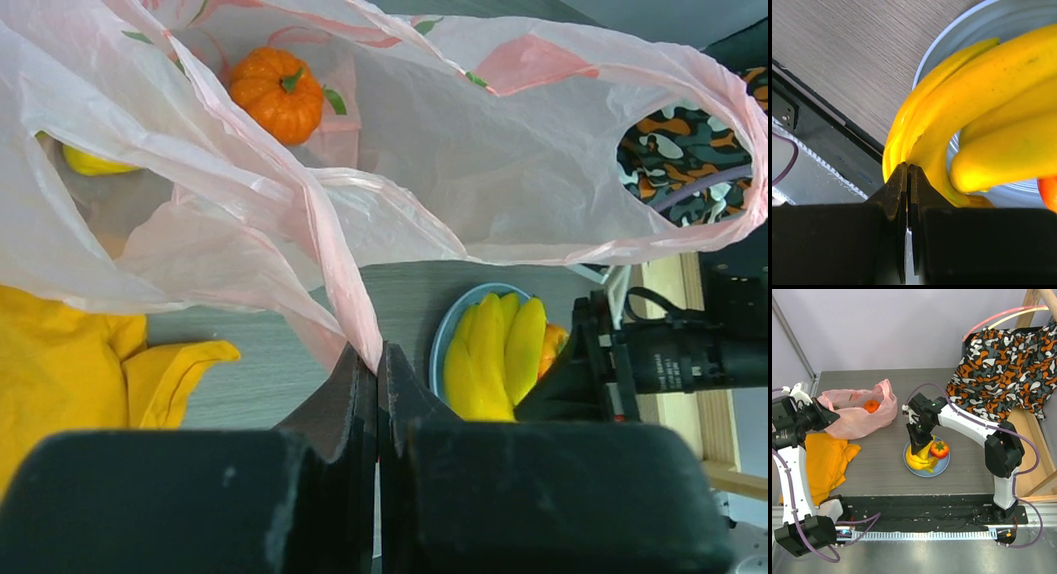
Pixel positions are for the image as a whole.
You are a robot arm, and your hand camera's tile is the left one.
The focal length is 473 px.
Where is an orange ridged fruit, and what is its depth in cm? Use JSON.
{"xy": [276, 93], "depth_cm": 37.6}
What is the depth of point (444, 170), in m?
0.413
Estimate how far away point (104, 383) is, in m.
0.306
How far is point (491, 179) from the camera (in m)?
0.372
